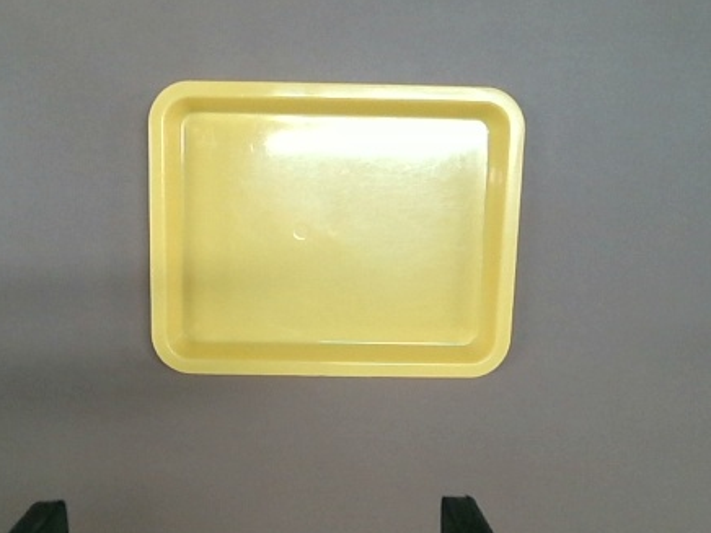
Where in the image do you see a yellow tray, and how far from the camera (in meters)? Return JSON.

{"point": [335, 229], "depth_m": 0.597}

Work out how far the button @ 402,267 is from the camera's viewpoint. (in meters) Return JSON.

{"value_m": null}

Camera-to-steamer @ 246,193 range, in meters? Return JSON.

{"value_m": null}

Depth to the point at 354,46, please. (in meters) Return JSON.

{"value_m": 0.577}

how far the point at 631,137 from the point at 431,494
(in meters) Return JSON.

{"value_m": 0.392}

